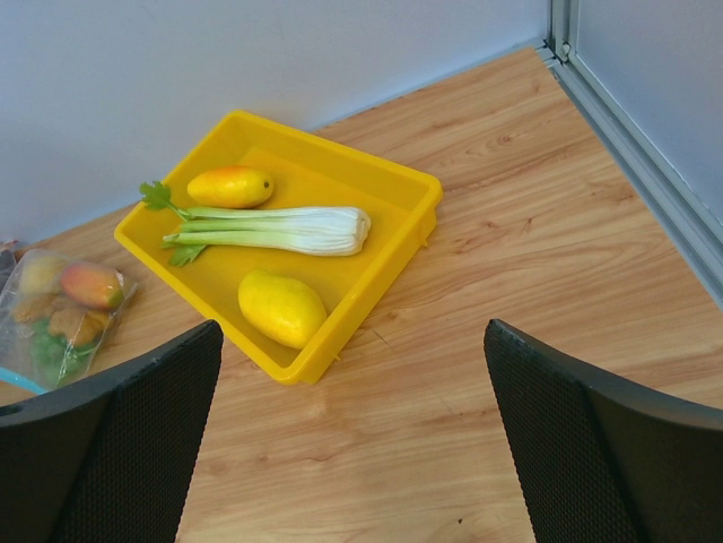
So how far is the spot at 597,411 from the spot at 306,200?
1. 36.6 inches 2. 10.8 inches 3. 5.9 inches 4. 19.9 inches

4.

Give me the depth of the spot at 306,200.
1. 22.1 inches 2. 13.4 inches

1.

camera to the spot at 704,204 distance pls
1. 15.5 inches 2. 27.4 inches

1.

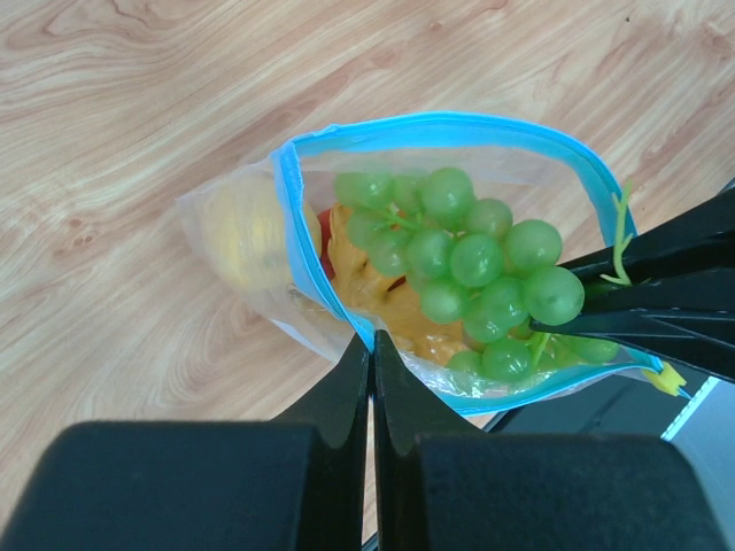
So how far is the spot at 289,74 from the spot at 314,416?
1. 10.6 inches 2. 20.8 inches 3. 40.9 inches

1.

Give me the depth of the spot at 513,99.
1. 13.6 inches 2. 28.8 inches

1.

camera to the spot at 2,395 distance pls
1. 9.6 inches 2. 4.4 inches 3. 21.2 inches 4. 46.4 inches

1.

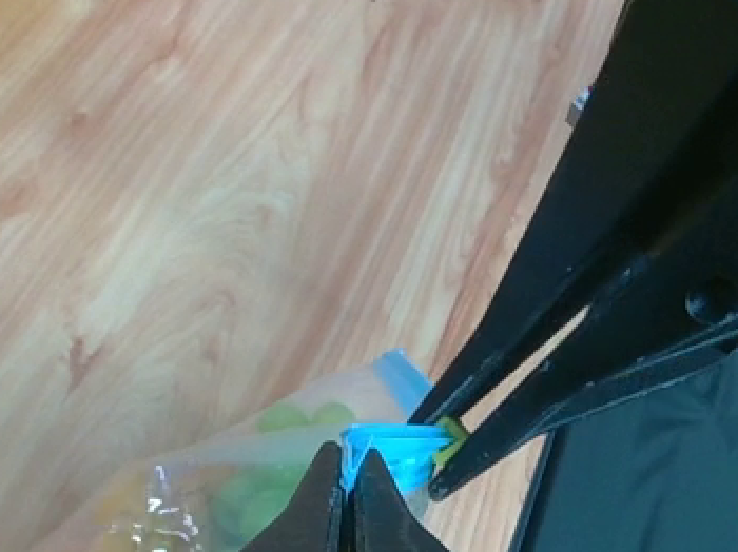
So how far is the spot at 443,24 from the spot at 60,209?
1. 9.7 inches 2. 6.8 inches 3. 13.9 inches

1.

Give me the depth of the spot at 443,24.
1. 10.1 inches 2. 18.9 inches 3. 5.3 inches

2.

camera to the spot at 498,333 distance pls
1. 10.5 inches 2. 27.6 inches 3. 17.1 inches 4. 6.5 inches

4.

